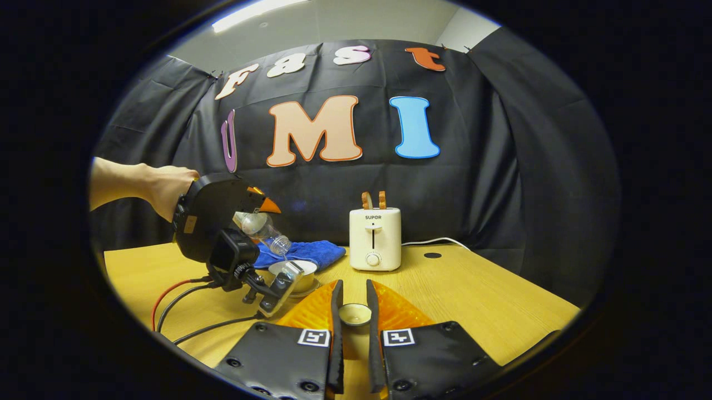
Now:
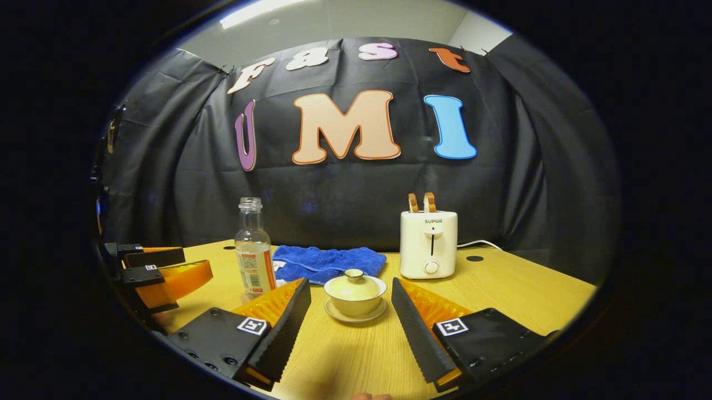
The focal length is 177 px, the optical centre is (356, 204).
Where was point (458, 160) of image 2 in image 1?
[419, 159]
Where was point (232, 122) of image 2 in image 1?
[219, 127]
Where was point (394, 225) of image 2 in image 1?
hidden
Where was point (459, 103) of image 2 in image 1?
[426, 103]
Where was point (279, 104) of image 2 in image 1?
[258, 111]
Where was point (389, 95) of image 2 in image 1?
[355, 100]
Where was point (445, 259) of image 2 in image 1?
[387, 253]
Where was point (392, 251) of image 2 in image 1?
hidden
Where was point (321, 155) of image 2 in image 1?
[291, 158]
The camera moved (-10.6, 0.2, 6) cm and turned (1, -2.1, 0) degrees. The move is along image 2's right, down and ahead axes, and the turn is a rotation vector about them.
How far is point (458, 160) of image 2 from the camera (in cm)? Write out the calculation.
In image 1: (419, 159)
Lens distortion: too large to triangulate
Depth by eye ≈ 52.9 cm
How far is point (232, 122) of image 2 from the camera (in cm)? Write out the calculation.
In image 1: (219, 127)
Lens distortion: too large to triangulate
Depth by eye ≈ 66.0 cm
